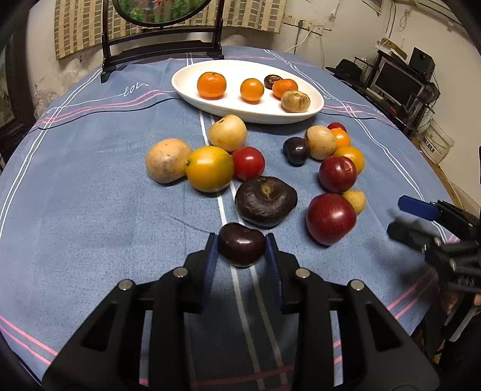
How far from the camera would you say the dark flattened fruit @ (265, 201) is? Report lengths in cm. 13.4
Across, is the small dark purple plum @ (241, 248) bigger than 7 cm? No
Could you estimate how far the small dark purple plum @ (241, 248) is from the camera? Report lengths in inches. 4.2
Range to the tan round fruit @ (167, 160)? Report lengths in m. 0.141
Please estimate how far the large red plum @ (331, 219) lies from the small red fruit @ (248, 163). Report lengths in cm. 8.1
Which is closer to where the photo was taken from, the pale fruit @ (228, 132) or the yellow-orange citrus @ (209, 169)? yellow-orange citrus
